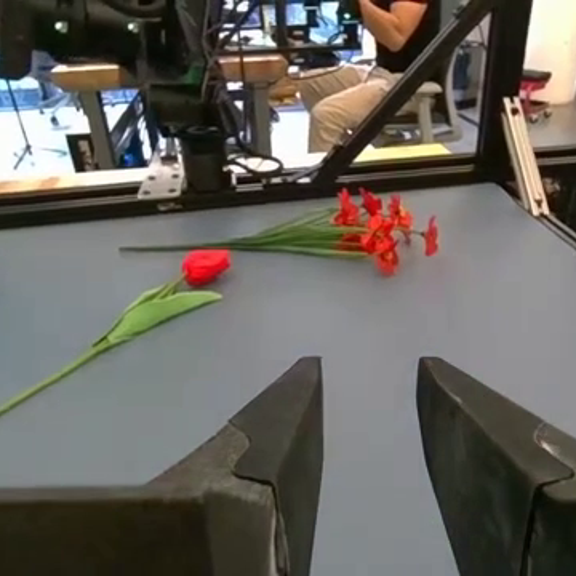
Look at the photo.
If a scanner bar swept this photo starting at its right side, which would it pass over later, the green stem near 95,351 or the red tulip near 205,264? The green stem.
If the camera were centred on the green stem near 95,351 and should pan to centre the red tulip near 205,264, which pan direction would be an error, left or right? Left.
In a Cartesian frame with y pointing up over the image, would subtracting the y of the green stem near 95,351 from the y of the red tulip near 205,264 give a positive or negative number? Positive.
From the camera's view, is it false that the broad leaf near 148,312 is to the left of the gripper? No.
